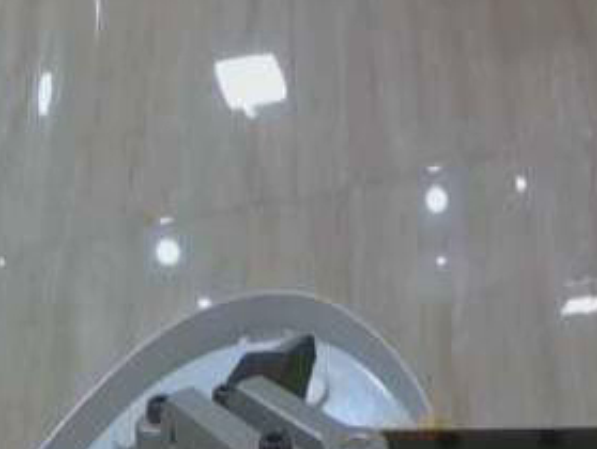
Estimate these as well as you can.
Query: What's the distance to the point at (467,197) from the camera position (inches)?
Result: 34.3 in or so.
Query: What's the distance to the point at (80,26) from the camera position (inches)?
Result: 44.6 in or so.
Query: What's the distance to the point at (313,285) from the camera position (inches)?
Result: 35.0 in or so.
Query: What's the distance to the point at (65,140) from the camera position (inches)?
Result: 42.0 in or so.
